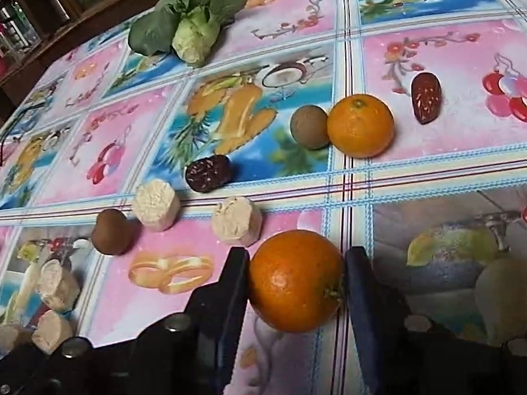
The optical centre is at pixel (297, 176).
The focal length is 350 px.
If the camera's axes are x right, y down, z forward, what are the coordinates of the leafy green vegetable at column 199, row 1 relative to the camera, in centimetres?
-9.0, -15.9, 29.5
